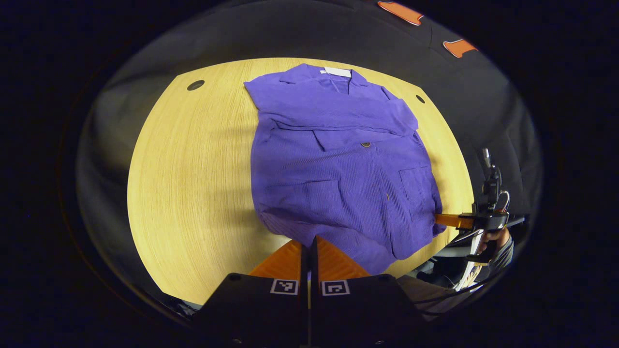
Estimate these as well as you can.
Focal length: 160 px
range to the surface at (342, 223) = 10 inches
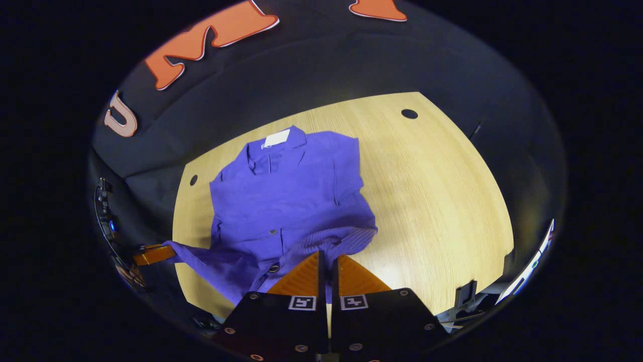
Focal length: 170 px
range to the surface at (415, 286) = 8 inches
